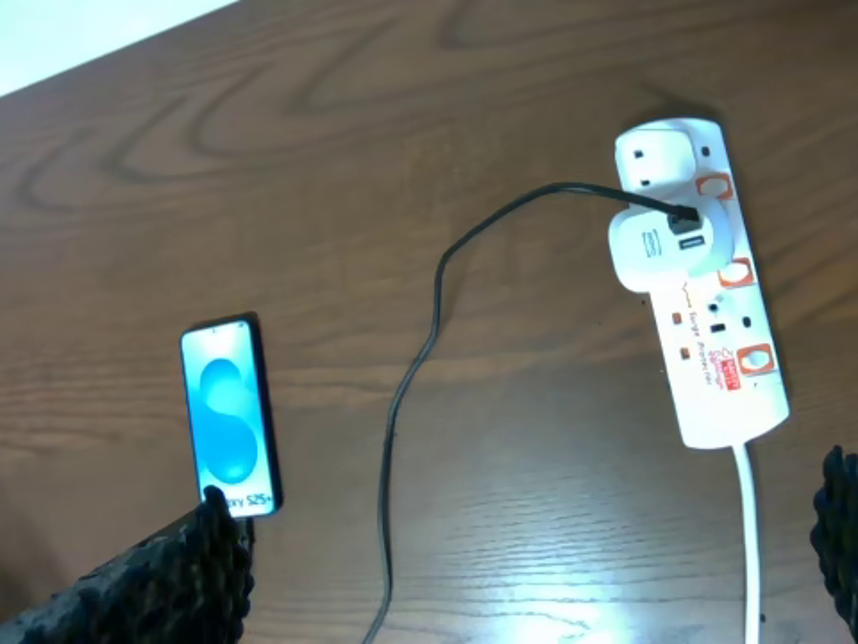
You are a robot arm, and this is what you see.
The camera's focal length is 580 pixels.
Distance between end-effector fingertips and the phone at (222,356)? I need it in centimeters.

44.6

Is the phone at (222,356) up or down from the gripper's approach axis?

down

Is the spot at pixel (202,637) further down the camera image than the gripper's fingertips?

yes

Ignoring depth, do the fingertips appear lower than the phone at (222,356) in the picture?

yes

